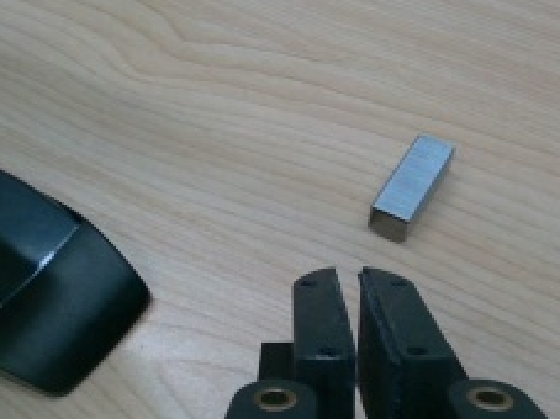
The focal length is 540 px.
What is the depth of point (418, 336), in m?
0.077
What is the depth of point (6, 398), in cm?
14.1
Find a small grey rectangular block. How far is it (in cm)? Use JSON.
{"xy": [420, 168], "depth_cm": 16.5}
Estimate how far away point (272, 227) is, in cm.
16.7
